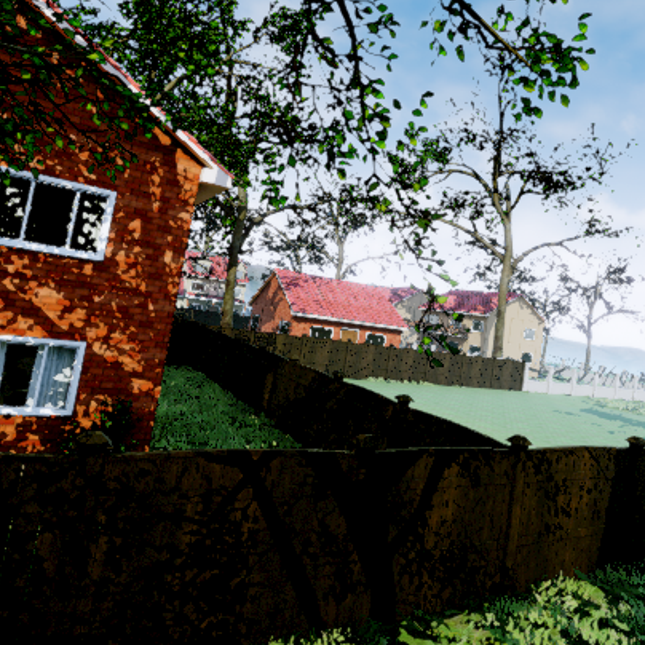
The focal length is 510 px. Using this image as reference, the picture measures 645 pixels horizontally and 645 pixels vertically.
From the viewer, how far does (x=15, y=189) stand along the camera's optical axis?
9.92 metres

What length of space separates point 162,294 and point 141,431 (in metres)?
2.82

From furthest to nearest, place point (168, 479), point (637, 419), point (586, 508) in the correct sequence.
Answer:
point (637, 419) > point (586, 508) > point (168, 479)

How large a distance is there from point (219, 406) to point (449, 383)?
2262 centimetres

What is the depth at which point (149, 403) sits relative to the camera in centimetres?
1122

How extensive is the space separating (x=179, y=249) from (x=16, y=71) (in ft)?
14.1

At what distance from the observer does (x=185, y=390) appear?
2240cm

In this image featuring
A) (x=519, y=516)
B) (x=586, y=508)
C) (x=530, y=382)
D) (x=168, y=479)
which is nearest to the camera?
(x=168, y=479)

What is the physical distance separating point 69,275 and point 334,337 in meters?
31.1

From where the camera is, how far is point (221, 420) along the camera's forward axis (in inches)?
659

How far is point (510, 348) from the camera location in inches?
2415

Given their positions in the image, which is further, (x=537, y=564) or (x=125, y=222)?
(x=125, y=222)

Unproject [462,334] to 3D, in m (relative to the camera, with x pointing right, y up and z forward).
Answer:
(17.35, -1.22, 61.76)

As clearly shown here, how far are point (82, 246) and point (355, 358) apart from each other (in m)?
24.8

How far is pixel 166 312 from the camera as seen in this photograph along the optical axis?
36.6 feet

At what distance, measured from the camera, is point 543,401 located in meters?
36.6

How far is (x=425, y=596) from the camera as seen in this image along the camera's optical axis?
7840 millimetres

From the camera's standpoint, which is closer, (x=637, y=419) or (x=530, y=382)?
(x=637, y=419)

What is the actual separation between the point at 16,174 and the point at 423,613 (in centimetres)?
1005

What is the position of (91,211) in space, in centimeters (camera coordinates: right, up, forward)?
(-451, 227, 1048)

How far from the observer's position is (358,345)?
34.1 m

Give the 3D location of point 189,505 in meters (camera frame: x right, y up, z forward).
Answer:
(-1.45, -2.00, 6.21)

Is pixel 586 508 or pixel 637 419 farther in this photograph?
pixel 637 419
